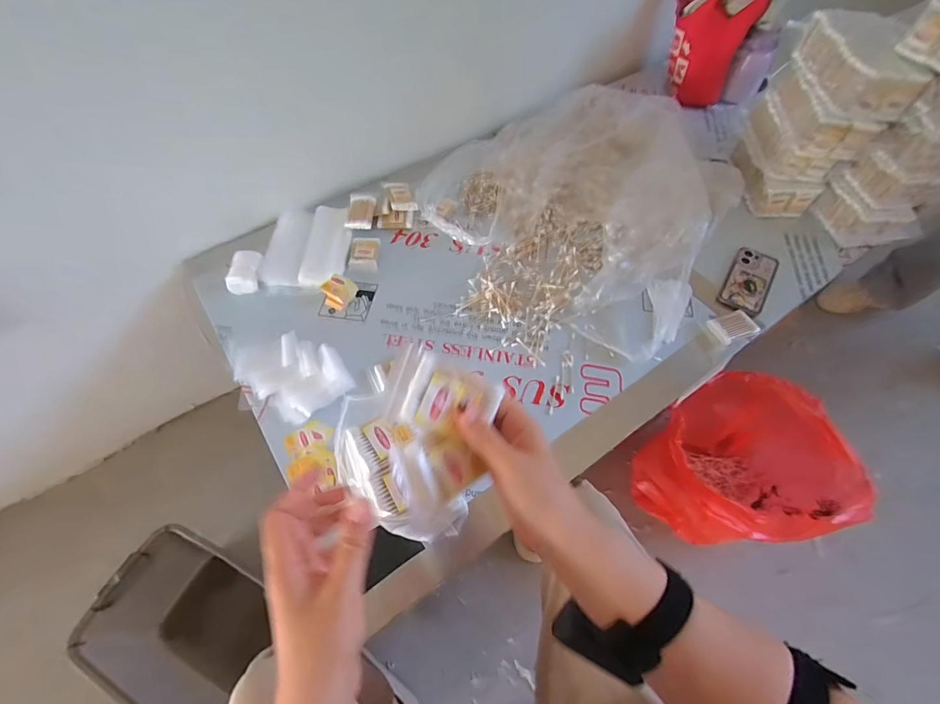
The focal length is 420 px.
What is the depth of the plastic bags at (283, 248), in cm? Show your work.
Edges: (294, 210), (276, 286)
Physical span ≈ 15.9 cm
Span in pixels = √((294 − 276)² + (286 − 210)²) = 78 px
Distance = focal length × physical span ÷ span in pixels = 420 × 15.9 ÷ 78 = 85.6 cm
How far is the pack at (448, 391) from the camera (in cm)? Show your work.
Edges: (409, 383), (493, 418)
Physical span ≈ 7.3 cm
Span in pixels = √((493 − 409)² + (418 − 383)²) = 91 px
Distance = focal length × physical span ÷ span in pixels = 420 × 7.3 ÷ 91 = 33.7 cm
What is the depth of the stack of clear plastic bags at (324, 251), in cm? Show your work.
Edges: (337, 208), (317, 287)
Physical span ≈ 16.6 cm
Span in pixels = √((337 − 317)² + (287 − 208)²) = 81 px
Distance = focal length × physical span ÷ span in pixels = 420 × 16.6 ÷ 81 = 86.1 cm
